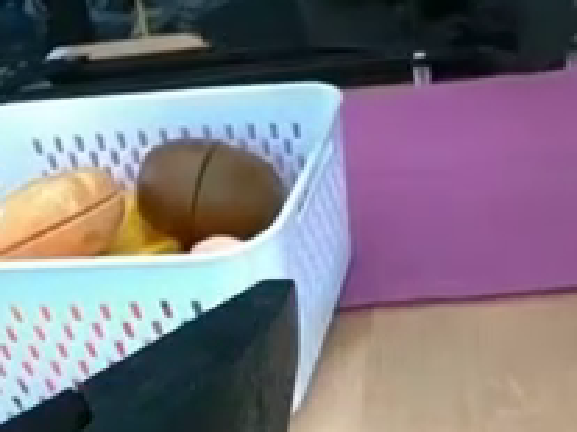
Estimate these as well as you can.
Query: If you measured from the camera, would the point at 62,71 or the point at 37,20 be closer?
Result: point at 62,71
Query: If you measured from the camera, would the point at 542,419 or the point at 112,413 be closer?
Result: point at 112,413
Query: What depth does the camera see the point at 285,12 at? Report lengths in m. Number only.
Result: 0.317
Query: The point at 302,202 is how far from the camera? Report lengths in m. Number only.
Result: 0.337
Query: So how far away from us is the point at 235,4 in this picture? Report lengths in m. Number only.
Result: 0.317
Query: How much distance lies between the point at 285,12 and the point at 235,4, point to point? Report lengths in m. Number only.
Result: 0.017
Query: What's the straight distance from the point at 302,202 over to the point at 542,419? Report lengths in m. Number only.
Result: 0.118
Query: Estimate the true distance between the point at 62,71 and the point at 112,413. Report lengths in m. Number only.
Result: 0.699
